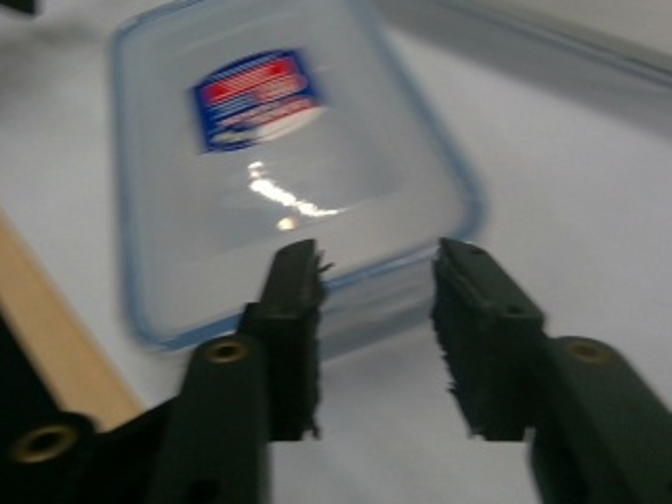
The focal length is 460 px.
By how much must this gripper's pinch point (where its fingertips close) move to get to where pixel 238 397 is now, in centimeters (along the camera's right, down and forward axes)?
(-2.3, 1.3, -5.0)

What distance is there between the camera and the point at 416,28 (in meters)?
0.304

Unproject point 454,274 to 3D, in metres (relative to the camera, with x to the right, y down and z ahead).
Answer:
(0.024, 0.004, 0.091)

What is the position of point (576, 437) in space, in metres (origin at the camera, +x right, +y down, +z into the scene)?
(0.031, 0.024, 0.058)

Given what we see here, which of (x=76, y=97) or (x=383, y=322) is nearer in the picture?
(x=383, y=322)

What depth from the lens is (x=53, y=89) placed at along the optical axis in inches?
13.45

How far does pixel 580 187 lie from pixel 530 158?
0.029 meters

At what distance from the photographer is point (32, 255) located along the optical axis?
26.2 cm

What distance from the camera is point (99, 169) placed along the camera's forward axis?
28.9 cm

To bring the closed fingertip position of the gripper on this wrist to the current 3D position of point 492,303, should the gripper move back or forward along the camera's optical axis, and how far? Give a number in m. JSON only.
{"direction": "back", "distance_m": 0.034}

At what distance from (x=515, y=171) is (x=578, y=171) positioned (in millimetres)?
30

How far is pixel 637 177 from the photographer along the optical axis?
0.219 m

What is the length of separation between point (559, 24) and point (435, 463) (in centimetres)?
25.1

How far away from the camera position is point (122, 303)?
228 mm

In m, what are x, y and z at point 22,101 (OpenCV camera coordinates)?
(-0.234, -0.112, 0.339)

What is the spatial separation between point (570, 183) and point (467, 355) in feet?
0.577

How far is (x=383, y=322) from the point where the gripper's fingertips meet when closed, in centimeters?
9.7

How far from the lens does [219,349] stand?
0.239 ft

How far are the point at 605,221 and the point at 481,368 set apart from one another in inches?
6.71

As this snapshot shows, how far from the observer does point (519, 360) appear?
7.6cm

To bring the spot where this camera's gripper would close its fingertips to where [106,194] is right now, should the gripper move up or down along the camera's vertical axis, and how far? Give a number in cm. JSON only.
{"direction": "up", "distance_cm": 4.2}

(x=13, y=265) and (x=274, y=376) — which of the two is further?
(x=13, y=265)

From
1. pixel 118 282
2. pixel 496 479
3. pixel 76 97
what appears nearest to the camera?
pixel 496 479

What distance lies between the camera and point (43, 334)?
23.5 centimetres

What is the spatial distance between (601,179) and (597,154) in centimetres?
1.6

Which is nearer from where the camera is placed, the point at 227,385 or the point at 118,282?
the point at 227,385

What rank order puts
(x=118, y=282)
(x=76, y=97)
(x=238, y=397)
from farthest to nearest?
1. (x=76, y=97)
2. (x=118, y=282)
3. (x=238, y=397)
